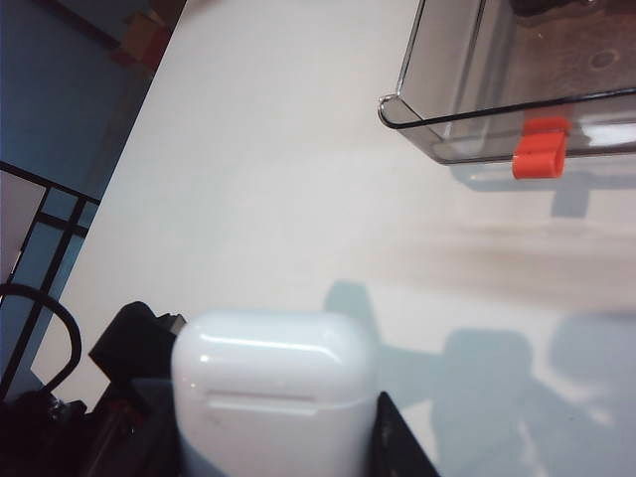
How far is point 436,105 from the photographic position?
0.214 meters

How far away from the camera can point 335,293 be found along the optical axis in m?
0.307

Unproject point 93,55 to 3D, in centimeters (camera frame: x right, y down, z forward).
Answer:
(-135.1, -107.0, 267.0)

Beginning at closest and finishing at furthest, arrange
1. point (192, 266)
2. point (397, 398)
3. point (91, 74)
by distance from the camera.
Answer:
point (397, 398), point (192, 266), point (91, 74)

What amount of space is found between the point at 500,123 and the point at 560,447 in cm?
13.7

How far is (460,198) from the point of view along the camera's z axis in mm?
268

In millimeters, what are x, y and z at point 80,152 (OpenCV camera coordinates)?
(-1408, -490, 2637)

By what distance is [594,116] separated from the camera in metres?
0.147

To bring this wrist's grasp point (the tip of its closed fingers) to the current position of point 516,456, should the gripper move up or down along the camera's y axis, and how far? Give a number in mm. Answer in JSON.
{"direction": "down", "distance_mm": 60}

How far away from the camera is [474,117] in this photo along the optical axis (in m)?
0.165

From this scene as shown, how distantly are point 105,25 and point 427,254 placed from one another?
3065 mm

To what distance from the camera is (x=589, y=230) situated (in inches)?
8.42

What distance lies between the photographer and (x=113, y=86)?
2.750 meters

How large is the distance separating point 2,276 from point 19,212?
30.8 centimetres

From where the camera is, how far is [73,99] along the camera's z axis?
2600 mm

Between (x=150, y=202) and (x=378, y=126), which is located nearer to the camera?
(x=378, y=126)

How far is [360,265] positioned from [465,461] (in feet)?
0.428

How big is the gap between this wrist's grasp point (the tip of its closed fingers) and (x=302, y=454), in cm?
1.1

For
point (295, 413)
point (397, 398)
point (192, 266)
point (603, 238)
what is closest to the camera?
point (295, 413)

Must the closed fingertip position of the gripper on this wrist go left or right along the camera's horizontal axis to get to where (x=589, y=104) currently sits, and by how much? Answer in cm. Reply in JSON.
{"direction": "right", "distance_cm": 9.1}

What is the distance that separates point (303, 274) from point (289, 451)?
0.249m

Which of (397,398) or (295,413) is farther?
(397,398)

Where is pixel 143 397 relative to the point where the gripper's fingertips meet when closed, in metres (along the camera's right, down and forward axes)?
(-0.048, 0.013, 0.047)

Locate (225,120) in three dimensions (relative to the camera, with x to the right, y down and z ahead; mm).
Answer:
(-113, -133, 519)

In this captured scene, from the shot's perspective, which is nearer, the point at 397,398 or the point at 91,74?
the point at 397,398

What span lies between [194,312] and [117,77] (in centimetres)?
280.8

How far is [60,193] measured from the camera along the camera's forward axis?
229.0cm
